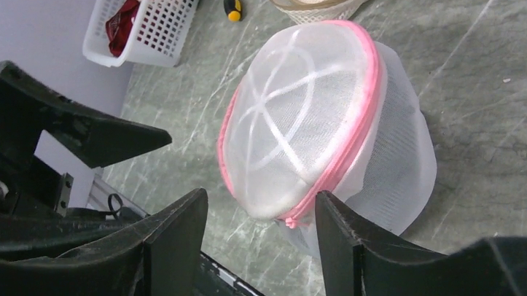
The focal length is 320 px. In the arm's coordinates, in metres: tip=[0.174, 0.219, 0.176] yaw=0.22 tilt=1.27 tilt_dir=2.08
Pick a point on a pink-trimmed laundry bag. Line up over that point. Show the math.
Pink-trimmed laundry bag: pixel (324, 130)
Spot straight below the gripper: (304, 203)
Gap right in the picture ≈ 0.016 m
Gap up in the picture ≈ 0.038 m
Picture right, in the arm's axes = (cos(yaw), sin(yaw)) = (cos(0.22), sin(0.22)) = (0.976, 0.218)
Picture up, in the arm's axes = (-sin(yaw), cos(yaw)) = (-0.218, 0.976)
Move = gap right * picture right + gap up * picture up = 0.016 * (0.976, 0.218) + 0.038 * (-0.218, 0.976) = (0.007, 0.041) m
New position = tip + move = (0.174, 0.219) + (0.007, 0.041) = (0.181, 0.260) m
Length of the move = sqrt(0.007^2 + 0.041^2) = 0.042 m
Already lined up (within 0.02 m)? 0.042 >= 0.02, so no
